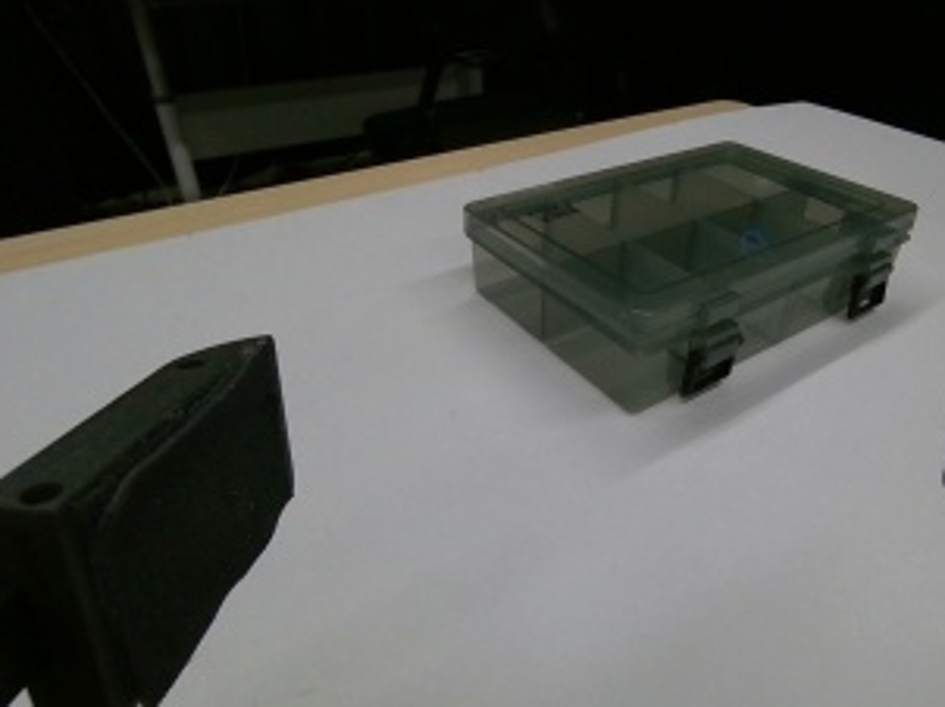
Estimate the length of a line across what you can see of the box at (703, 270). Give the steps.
True size ≈ 20.7 cm
Edge pixels: (512, 316), (911, 220)
Size in pixels = √((911 − 512)² + (316 − 220)²) = 410 px
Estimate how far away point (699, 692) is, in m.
0.188
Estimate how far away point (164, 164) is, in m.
1.718
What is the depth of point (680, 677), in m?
0.192
